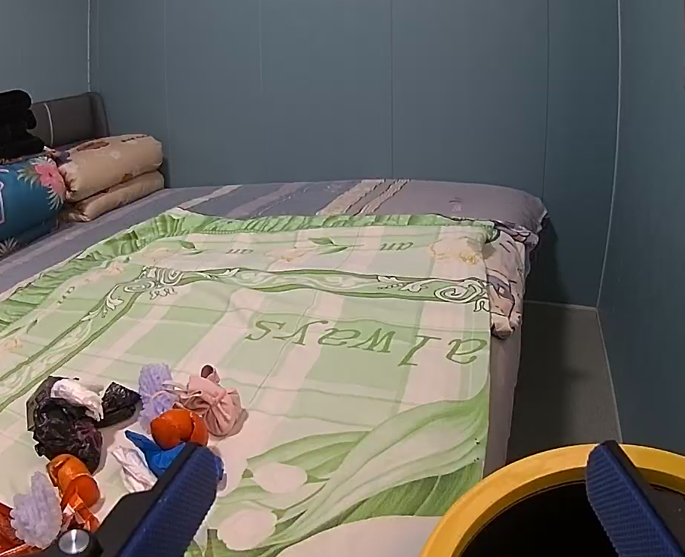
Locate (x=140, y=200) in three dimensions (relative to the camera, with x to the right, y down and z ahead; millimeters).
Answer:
(-964, -375, 2008)

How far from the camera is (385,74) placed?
1.688 metres

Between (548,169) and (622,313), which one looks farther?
(548,169)

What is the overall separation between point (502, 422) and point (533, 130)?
1.373m

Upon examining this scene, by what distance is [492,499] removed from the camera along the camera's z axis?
268 mm

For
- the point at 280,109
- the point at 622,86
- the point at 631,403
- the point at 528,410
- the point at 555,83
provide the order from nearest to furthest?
the point at 631,403 < the point at 528,410 < the point at 622,86 < the point at 555,83 < the point at 280,109

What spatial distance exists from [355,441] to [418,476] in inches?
3.00

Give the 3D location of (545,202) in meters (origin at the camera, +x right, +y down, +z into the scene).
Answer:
(0.769, -0.303, 1.616)

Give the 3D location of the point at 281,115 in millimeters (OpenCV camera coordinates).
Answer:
(-281, -714, 1923)

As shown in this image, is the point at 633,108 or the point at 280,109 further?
the point at 280,109

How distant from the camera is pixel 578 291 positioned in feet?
5.497

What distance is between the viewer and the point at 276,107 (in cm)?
192.0

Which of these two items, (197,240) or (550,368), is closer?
(197,240)

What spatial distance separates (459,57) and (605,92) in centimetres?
56.1

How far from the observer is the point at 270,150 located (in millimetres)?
1999

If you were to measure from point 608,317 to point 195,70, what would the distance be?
2.110m

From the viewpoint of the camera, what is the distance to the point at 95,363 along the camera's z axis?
0.635 m

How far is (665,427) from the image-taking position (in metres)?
0.678

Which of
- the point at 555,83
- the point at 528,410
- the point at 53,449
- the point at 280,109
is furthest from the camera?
the point at 280,109

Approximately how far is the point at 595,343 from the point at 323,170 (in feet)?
4.249

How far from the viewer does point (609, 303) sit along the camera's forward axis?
55.79 inches

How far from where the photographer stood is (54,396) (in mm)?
433

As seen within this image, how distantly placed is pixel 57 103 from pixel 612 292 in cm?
281.1
